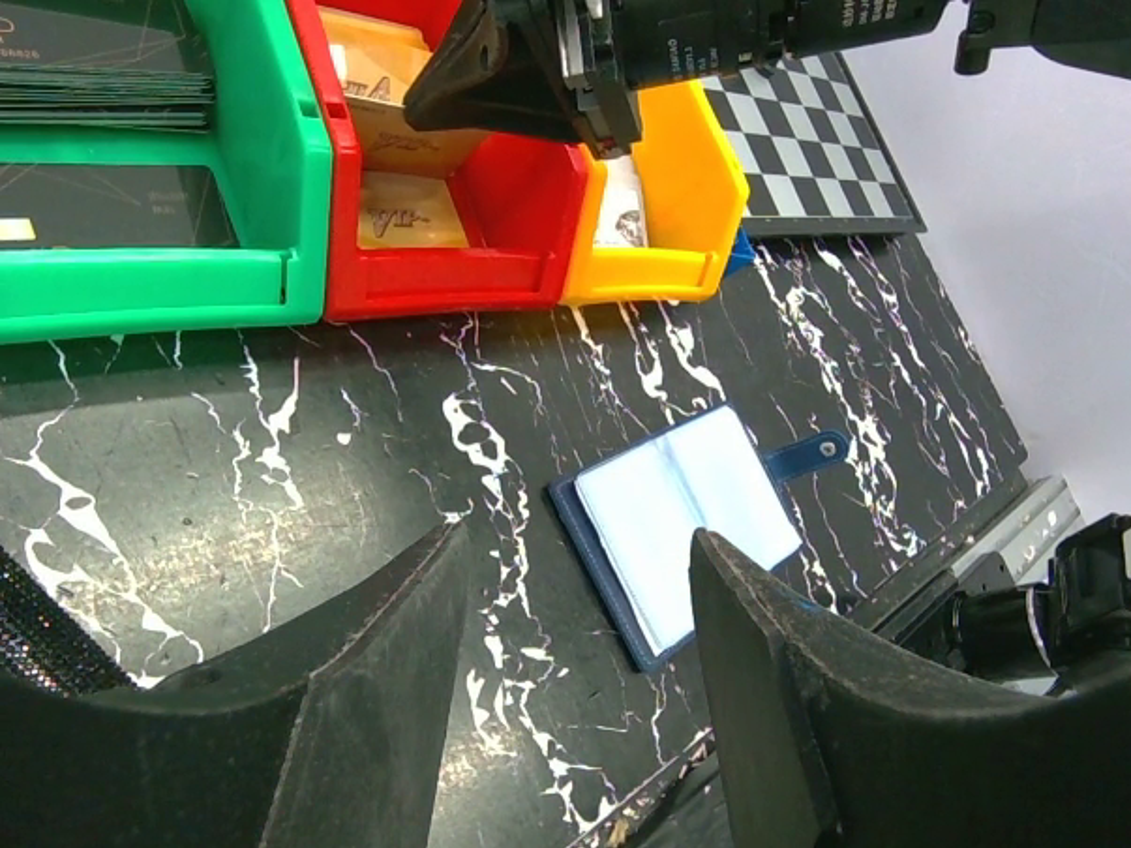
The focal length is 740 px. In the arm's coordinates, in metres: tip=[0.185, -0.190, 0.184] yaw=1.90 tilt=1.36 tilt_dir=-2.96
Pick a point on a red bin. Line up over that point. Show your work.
Red bin: pixel (518, 188)
Spot straight below the gripper: (315, 661)
Error right in the image ≈ 0.046 m
Error up in the image ≈ 0.225 m
Image right, in the arm's axes = (cos(yaw), sin(yaw)) = (cos(1.90), sin(1.90)) = (-0.323, 0.946)
Image up, in the arm's axes = (-sin(yaw), cos(yaw)) = (-0.946, -0.323)
Move = error right × image right + error up × image up = 0.046 × (-0.323, 0.946) + 0.225 × (-0.946, -0.323) = (-0.228, -0.029) m
Target = tip + move = (0.185, -0.190) + (-0.228, -0.029) = (-0.043, -0.219) m
Distance to move = √((-0.228)² + (-0.029)²) = 0.230 m
Lined up before moving (within 0.02 m)? 0.230 ≥ 0.02, so no
